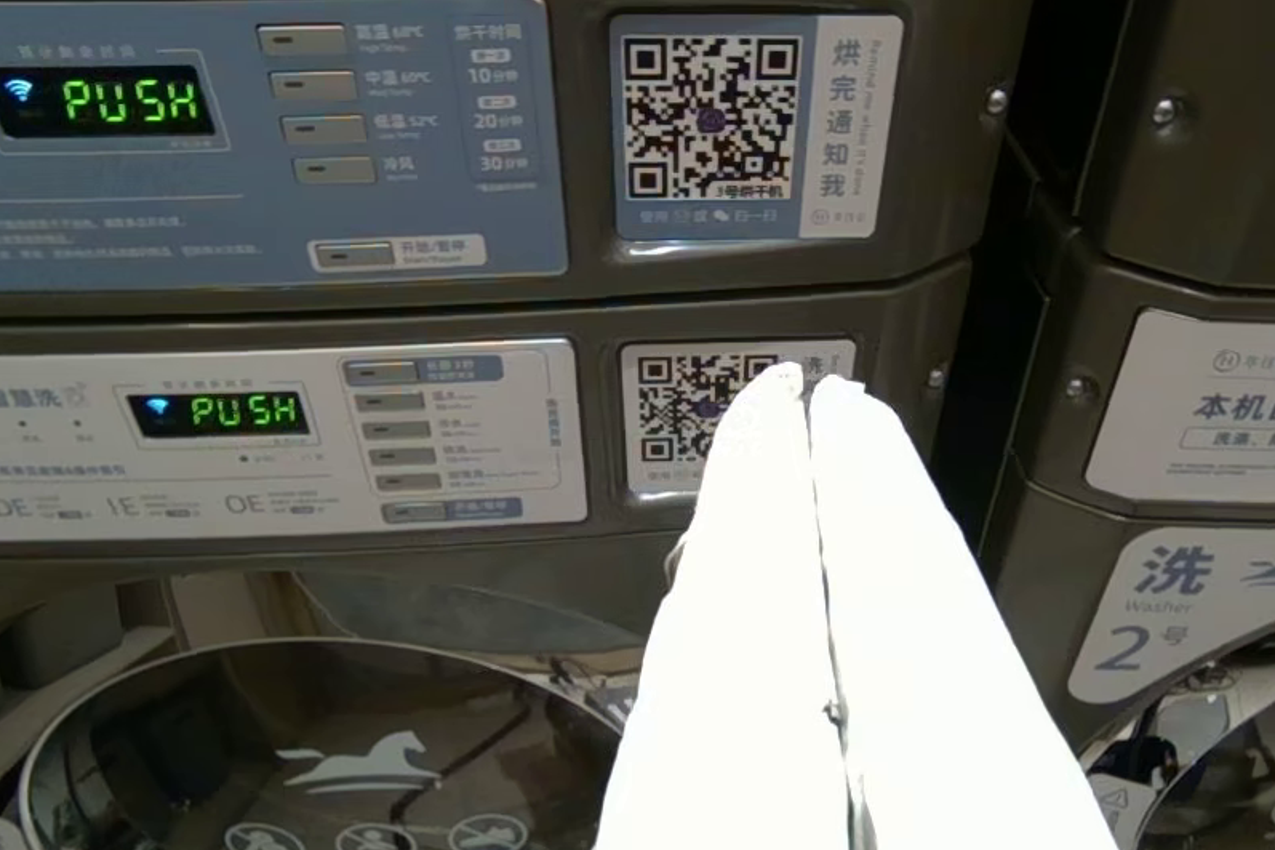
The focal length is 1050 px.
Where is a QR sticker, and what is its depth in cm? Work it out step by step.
Location: (712, 85)
Opposite edges: (624, 116), (797, 116)
Span in pixels = 797 - 624 = 173 px
True span ≈ 6.2 cm
Depth = focal length · true span / span in pixels = 1050 · 6.2 / 173 = 37.6 cm
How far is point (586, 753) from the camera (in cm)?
66.1
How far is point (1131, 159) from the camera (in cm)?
42.0
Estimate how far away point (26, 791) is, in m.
0.645
